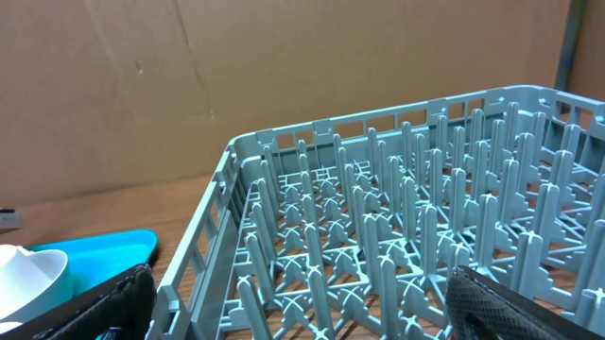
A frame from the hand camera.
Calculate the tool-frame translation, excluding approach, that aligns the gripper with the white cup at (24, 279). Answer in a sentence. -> It's 11.9 inches to the left and 6.9 inches down in the gripper's frame.
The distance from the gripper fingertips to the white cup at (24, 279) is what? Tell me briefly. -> 15.4 inches, roughly.
